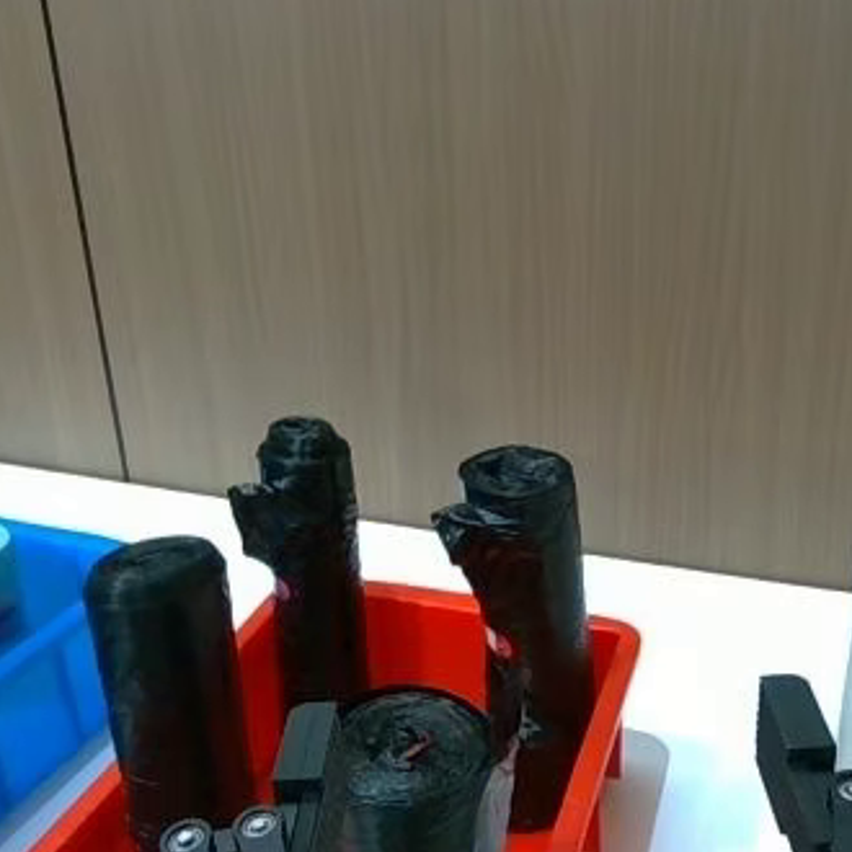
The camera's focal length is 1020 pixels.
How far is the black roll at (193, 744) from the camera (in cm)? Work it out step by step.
Real size ≈ 4.1 cm
Opposite edges: (117, 757), (244, 737)
Size in pixels = √((244 - 117)² + (757 - 737)²) = 129 px
Distance from the camera = focal length × real size / size in pixels = 1020 × 4.1 / 129 = 32.4 cm
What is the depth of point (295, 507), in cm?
42.6
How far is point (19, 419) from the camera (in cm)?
77.8
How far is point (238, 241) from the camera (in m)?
0.662
